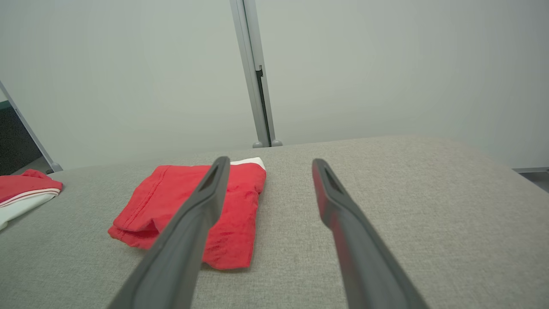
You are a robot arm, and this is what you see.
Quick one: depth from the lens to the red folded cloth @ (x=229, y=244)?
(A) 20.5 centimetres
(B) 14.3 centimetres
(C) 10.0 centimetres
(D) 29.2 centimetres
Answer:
(A) 20.5 centimetres
